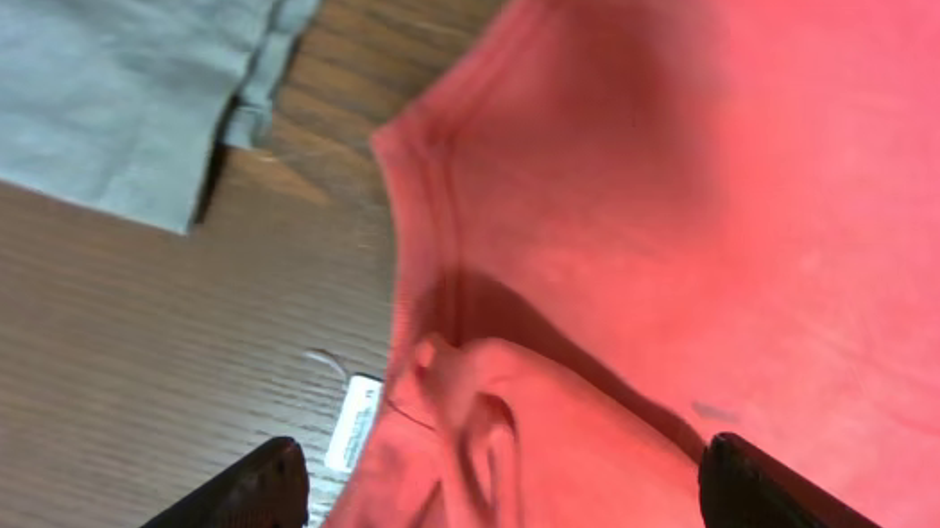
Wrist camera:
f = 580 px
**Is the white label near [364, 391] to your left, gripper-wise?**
Yes

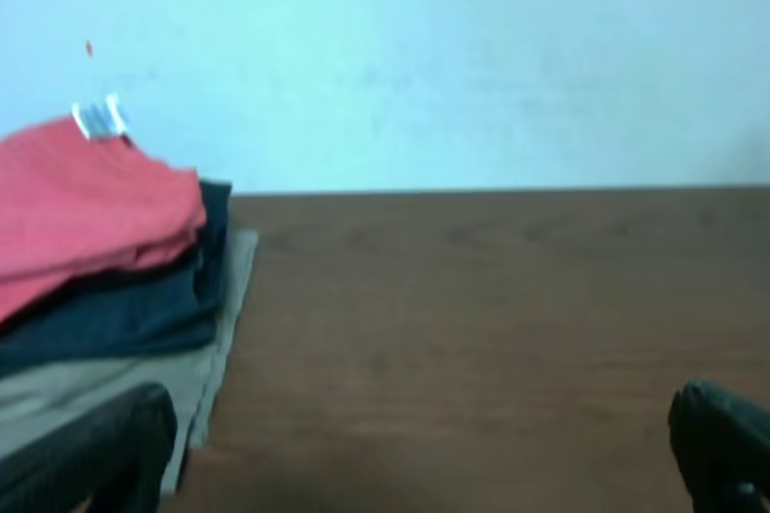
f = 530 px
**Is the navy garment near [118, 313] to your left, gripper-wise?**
Yes

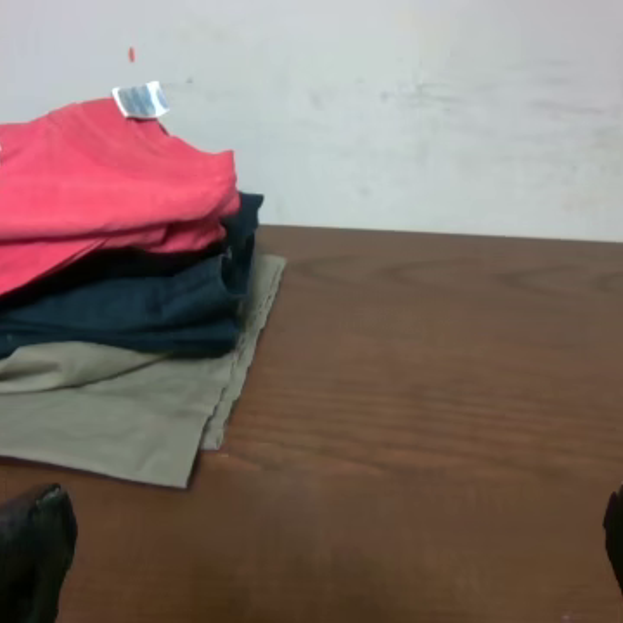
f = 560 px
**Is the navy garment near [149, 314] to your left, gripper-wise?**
Yes

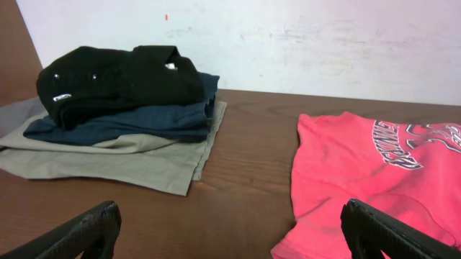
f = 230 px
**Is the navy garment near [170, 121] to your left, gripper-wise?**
Yes

